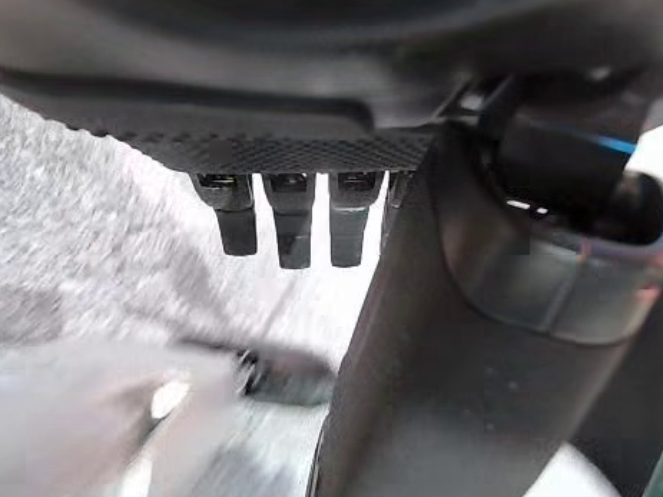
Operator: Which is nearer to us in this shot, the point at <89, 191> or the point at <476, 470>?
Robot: The point at <476, 470>.
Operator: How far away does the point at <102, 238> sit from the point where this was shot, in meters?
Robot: Around 0.443 m.
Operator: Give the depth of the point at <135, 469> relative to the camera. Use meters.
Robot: Around 0.124 m.
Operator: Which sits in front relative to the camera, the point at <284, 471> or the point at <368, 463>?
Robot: The point at <368, 463>.
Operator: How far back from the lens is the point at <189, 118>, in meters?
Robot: Around 0.063 m.
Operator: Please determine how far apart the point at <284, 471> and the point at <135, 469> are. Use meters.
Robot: Around 0.338 m.
